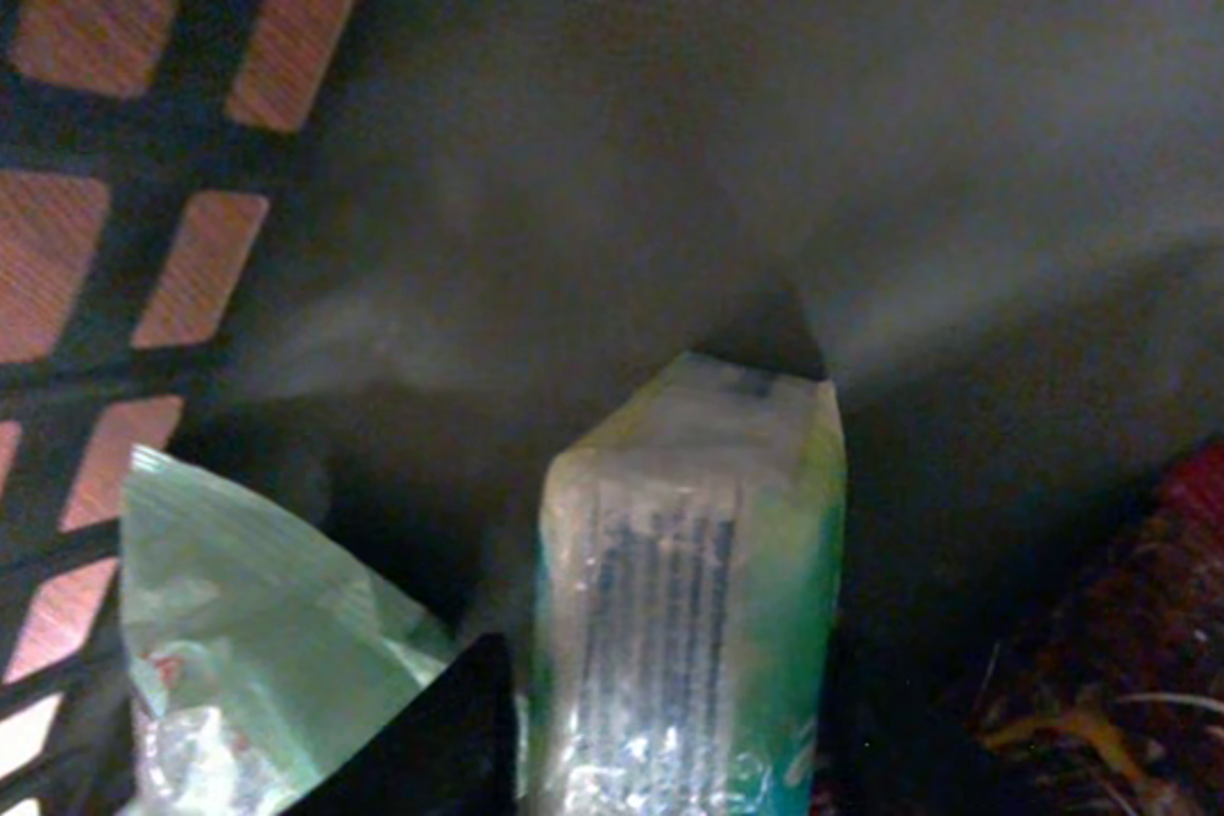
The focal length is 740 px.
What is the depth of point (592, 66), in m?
0.104
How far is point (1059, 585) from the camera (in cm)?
10.7
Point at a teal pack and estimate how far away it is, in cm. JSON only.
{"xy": [697, 490], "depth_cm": 7.4}
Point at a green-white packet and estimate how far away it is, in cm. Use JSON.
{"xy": [282, 647], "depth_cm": 11.3}
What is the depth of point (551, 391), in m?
0.119
